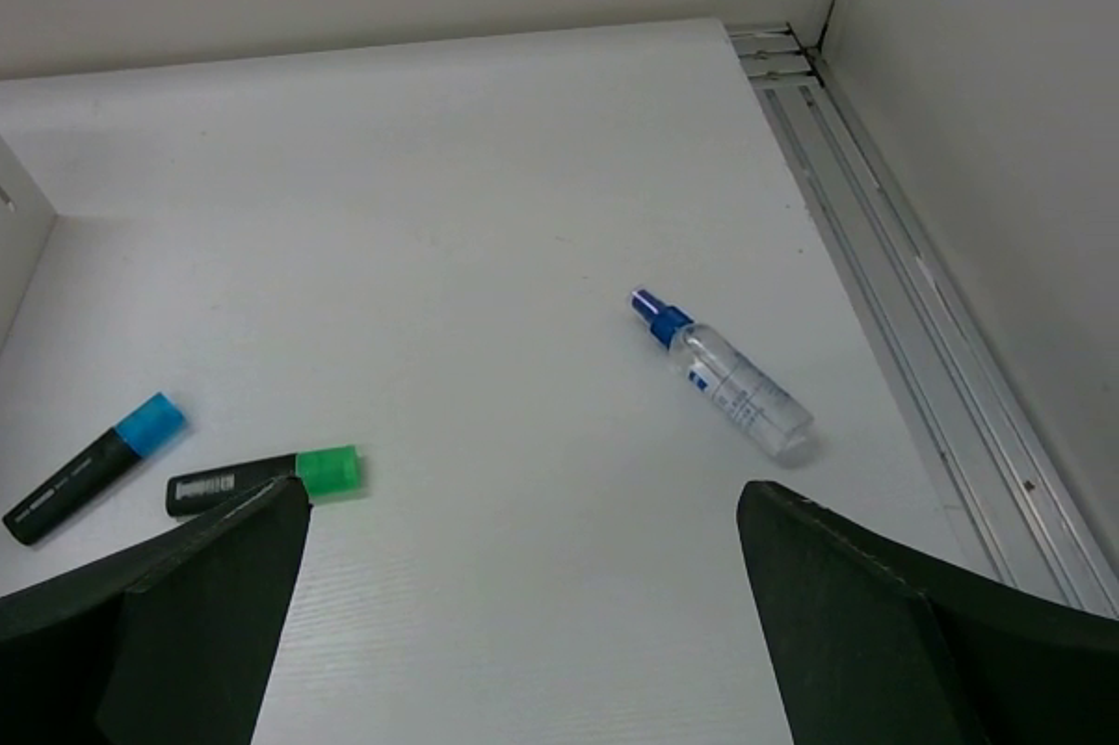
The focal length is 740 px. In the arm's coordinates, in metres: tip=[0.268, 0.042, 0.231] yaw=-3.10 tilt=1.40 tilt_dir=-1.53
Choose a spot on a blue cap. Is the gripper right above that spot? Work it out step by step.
Blue cap: pixel (158, 418)
Spot straight below the gripper: (527, 688)
Offset right in the image ≈ -0.209 m
Offset up in the image ≈ 0.143 m
Image right, in the arm's axes = (cos(yaw), sin(yaw)) = (cos(-3.10), sin(-3.10)) = (-0.999, -0.042)
Image up, in the arm's axes = (-sin(yaw), cos(yaw)) = (0.042, -0.999)
Move = offset right × image right + offset up × image up = -0.209 × (-0.999, -0.042) + 0.143 × (0.042, -0.999) = (0.215, -0.134) m
Goal = tip + move = (0.268, 0.042) + (0.215, -0.134) = (0.483, -0.092) m
Length of the move = √(0.215² + (-0.134)²) = 0.253 m
Lined up (within 0.02 m)? 0.253 ≥ 0.02, so no
